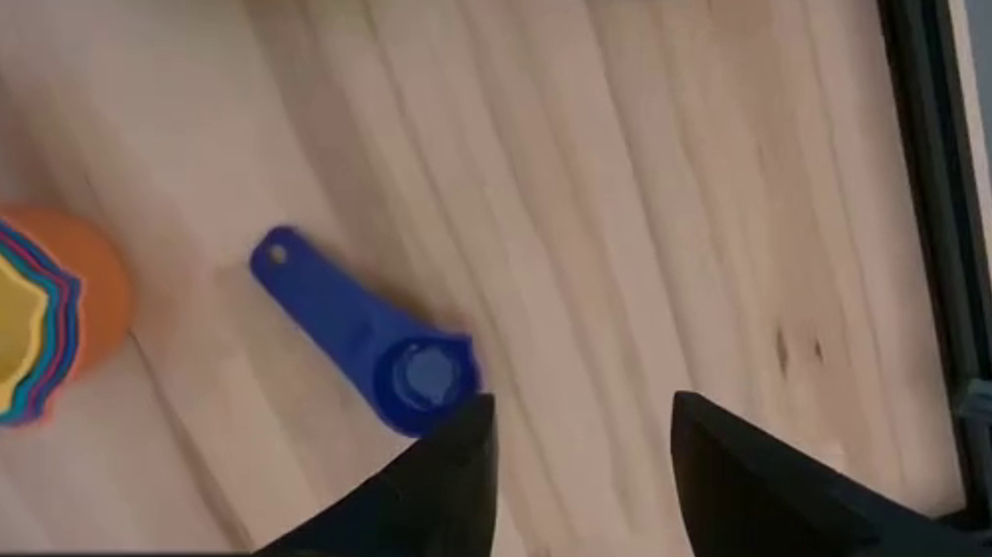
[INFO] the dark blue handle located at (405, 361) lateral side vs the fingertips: Left.
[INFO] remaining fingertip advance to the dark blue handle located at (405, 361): 182 millimeters.
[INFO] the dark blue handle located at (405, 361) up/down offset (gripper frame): Down 77 millimeters.
